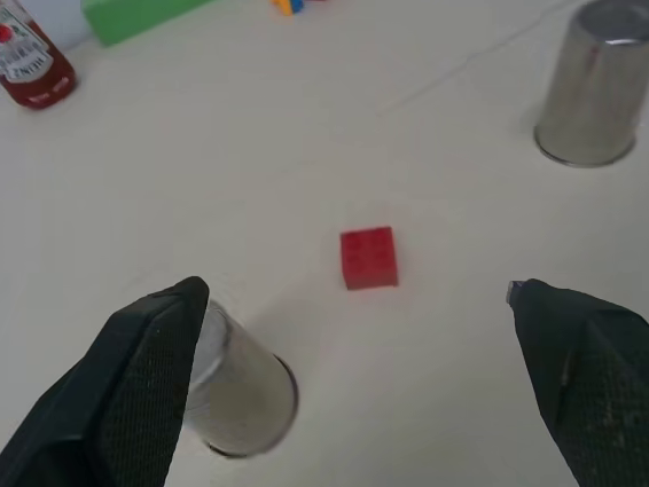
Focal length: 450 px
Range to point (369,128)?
Approximately 34.9 cm.

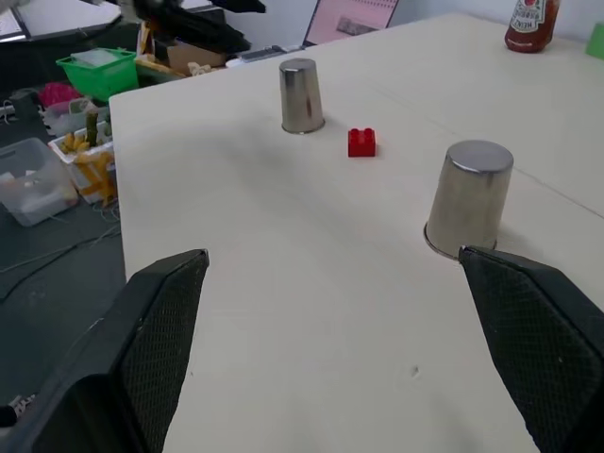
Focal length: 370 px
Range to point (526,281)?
Approximately 7.4 cm.

